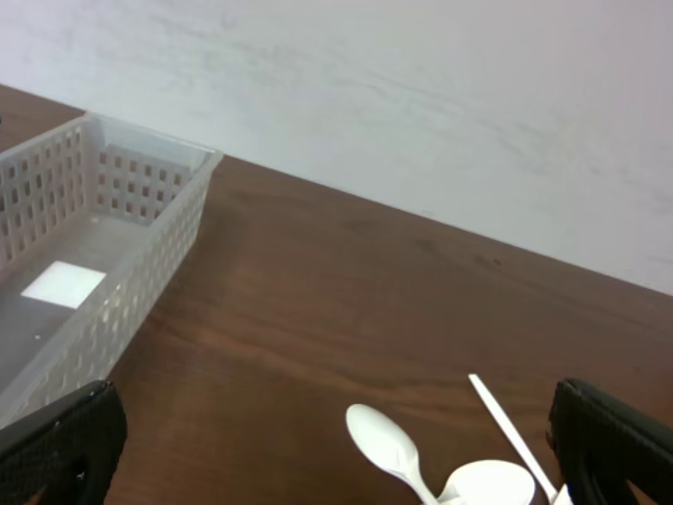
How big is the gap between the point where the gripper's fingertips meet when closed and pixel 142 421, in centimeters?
21.3

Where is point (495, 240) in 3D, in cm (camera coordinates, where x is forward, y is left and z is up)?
(63.7, -22.1, 1.7)

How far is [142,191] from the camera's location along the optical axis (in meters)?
0.394

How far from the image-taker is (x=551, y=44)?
0.506 metres

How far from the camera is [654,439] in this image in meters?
0.068

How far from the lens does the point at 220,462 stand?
0.846 feet

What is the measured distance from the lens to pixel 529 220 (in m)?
0.616

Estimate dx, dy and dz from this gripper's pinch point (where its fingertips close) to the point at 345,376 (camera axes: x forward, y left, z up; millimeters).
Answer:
(247, -9, -59)

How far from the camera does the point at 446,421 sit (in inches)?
13.14

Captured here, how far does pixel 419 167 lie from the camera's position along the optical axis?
59.4cm

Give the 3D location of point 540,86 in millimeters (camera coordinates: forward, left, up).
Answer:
(529, -237, 193)

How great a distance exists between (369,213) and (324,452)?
0.360 meters

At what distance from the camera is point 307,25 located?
1.692 ft

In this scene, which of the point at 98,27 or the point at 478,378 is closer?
the point at 478,378

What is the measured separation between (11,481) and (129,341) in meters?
0.260

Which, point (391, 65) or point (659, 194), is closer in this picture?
point (391, 65)

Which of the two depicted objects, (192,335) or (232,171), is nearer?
(192,335)

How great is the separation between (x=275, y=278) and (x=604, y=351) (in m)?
0.351

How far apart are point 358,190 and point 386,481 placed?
40.9cm

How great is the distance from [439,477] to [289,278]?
0.210 metres

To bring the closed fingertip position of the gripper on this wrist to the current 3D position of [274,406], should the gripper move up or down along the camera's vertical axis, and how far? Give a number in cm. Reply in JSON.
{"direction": "down", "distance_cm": 6.7}

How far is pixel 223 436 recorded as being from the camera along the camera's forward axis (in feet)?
0.892

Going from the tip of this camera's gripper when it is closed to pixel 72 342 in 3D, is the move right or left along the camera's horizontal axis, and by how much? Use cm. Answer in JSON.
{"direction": "left", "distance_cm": 11.7}

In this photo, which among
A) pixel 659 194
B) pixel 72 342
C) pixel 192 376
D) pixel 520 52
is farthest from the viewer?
pixel 659 194

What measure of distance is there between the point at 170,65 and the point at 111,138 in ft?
0.746

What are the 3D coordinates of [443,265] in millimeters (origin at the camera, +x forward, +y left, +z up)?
(532, -124, -16)

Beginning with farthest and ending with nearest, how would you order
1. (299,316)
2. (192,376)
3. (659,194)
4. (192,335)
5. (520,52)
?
1. (659,194)
2. (520,52)
3. (299,316)
4. (192,335)
5. (192,376)
